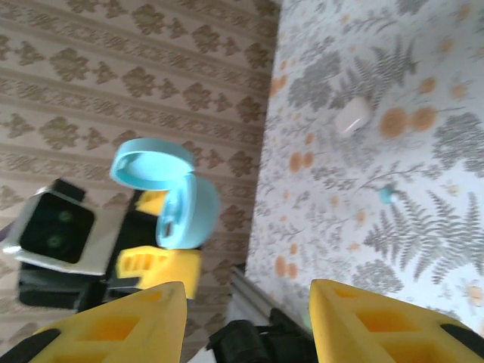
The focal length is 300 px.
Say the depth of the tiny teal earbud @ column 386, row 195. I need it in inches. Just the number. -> 14.7
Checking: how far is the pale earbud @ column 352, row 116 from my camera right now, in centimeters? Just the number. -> 41.7
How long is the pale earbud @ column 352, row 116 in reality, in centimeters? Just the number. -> 5.9
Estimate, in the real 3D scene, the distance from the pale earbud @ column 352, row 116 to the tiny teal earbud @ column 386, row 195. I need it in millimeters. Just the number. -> 121
